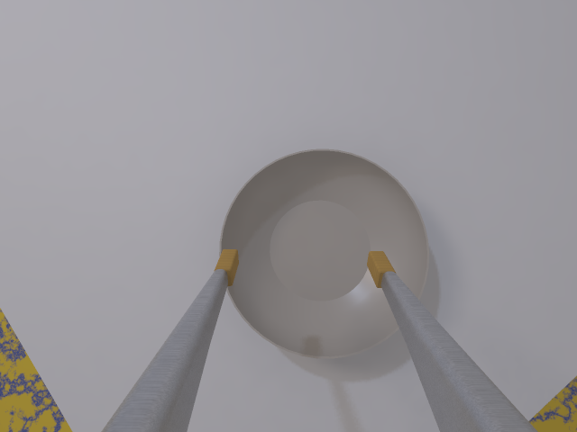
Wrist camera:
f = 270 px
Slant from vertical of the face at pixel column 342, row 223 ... 90°
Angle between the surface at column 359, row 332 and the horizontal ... 51°
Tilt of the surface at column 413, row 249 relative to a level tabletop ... 56°
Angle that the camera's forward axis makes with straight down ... 10°
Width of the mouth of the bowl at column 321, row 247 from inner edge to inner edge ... 0.184 m
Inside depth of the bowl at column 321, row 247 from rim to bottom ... 0.042 m
